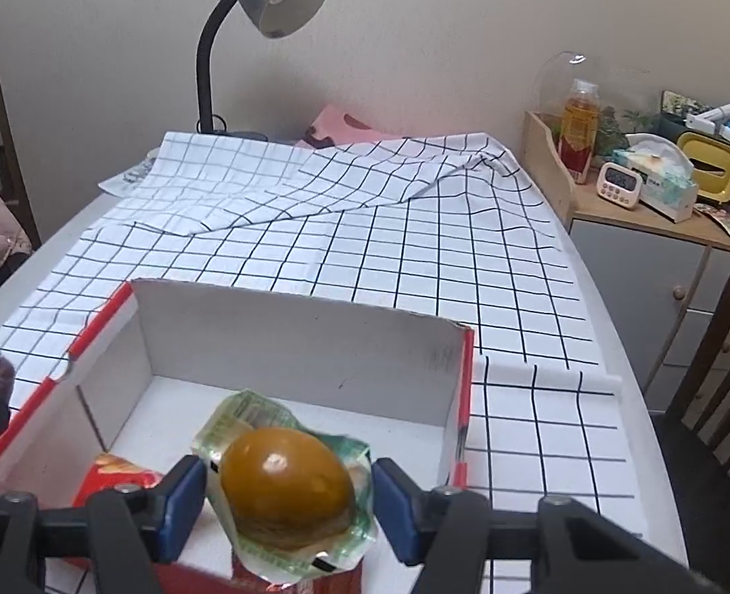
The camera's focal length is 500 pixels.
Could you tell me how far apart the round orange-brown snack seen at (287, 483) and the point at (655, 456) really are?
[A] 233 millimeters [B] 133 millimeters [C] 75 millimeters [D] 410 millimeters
[D] 410 millimeters
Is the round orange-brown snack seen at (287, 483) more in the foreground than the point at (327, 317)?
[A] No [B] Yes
[B] Yes
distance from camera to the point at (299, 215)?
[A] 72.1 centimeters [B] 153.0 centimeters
[A] 72.1 centimeters
